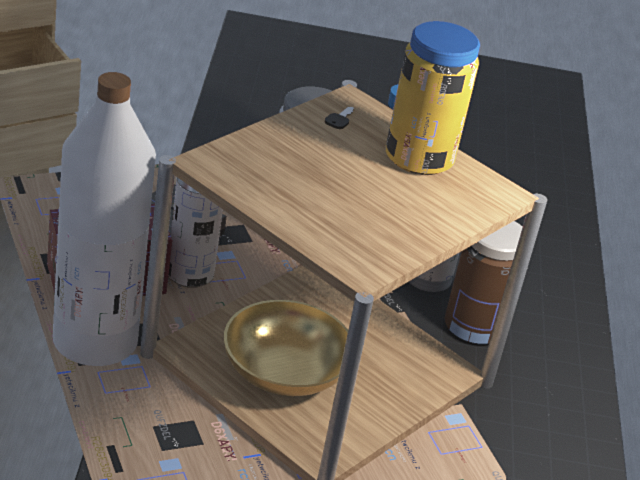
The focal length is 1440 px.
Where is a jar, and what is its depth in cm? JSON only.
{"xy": [481, 285], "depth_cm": 153.4}
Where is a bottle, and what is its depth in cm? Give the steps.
Position in the image: (103, 229)
Opposite edges: (59, 216), (148, 222)
Size in pixels = sqrt((148 - 59)^2 + (222 - 216)^2) = 89 px
Real size: about 8.5 cm
Depth = focal length * real size / size in pixels = 1440 * 8.5 / 89 = 137.5 cm
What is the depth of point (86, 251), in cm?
138.2
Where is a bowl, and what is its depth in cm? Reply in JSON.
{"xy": [286, 346], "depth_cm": 151.1}
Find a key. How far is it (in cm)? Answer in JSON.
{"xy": [339, 118], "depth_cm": 145.1}
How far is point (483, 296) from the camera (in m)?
1.541
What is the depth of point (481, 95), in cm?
203.4
